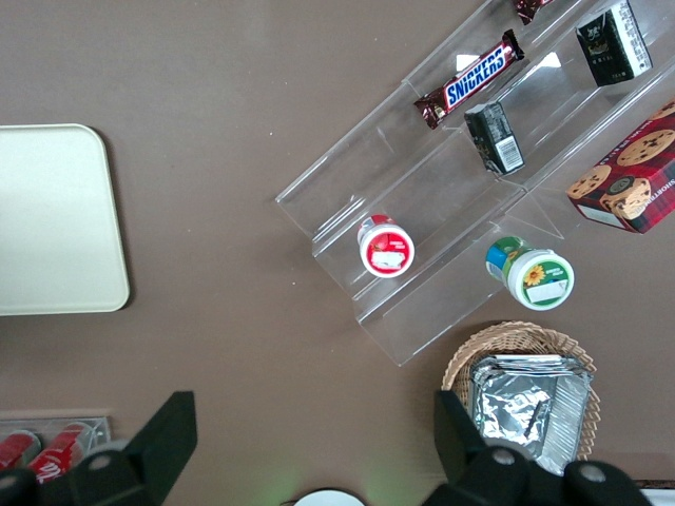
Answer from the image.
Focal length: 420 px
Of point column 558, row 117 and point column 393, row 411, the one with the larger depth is point column 393, row 411.
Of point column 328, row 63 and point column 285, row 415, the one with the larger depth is point column 285, row 415.
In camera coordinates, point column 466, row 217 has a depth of 57.6 centimeters.
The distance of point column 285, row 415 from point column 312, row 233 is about 29.8 centimeters.
